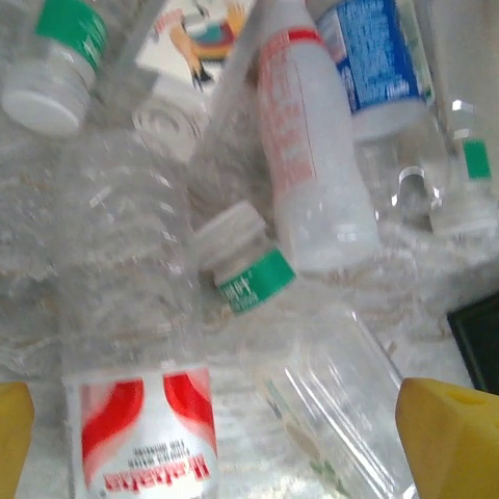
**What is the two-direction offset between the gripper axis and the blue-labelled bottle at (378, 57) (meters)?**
It's 0.102 meters to the right and 0.071 meters up.

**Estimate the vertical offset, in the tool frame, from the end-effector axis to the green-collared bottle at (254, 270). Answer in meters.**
You'd move 0.023 meters down.

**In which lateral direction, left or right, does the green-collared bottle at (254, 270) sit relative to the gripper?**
Right, I think.

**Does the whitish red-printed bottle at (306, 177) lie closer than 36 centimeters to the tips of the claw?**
yes

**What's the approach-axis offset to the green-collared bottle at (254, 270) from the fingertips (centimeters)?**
The green-collared bottle at (254, 270): 10.7 centimeters.

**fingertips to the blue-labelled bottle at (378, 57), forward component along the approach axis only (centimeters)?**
Estimated 20.7 centimeters.

